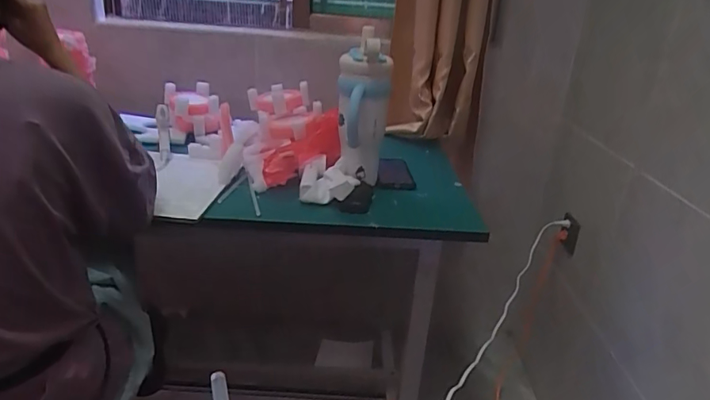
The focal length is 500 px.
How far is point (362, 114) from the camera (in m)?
0.885
